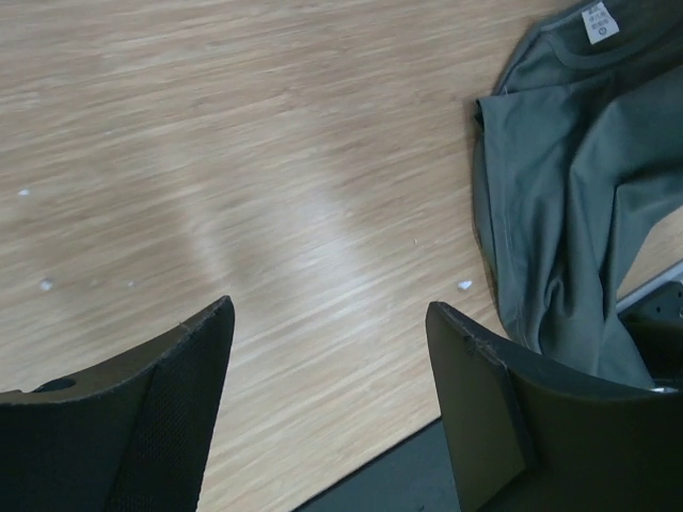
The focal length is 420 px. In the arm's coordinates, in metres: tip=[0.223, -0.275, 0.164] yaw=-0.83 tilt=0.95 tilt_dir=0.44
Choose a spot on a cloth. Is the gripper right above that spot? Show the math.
Cloth: pixel (580, 148)
Spot straight below the gripper: (251, 288)
Gap right in the image ≈ 0.287 m
Gap up in the image ≈ 0.121 m
Image right, in the arm's axes = (cos(yaw), sin(yaw)) = (cos(-0.83), sin(-0.83)) = (0.675, -0.738)
Image up, in the arm's axes = (-sin(yaw), cos(yaw)) = (0.738, 0.675)
Move = gap right × image right + gap up × image up = 0.287 × (0.675, -0.738) + 0.121 × (0.738, 0.675) = (0.283, -0.130) m
Goal = tip + move = (0.223, -0.275) + (0.283, -0.130) = (0.506, -0.405) m
Distance to move = √(0.283² + (-0.130)²) = 0.311 m
Lined up (within 0.02 m)? 0.311 ≥ 0.02, so no
